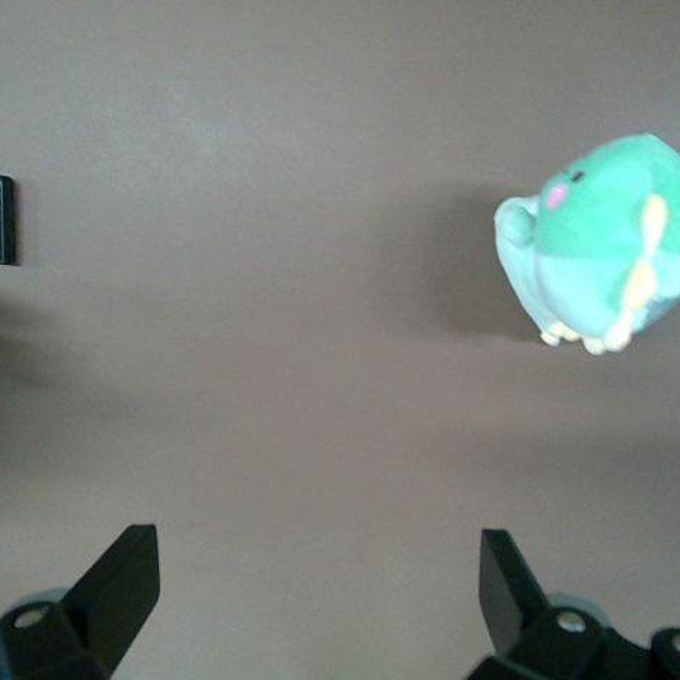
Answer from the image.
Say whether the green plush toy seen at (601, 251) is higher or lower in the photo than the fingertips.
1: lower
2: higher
2
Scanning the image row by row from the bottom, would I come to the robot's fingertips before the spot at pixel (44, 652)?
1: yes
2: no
2
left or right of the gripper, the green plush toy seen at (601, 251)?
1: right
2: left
1
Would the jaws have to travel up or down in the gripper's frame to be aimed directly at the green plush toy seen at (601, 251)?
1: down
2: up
2
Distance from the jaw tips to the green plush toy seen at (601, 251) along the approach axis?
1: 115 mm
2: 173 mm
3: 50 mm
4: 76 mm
2
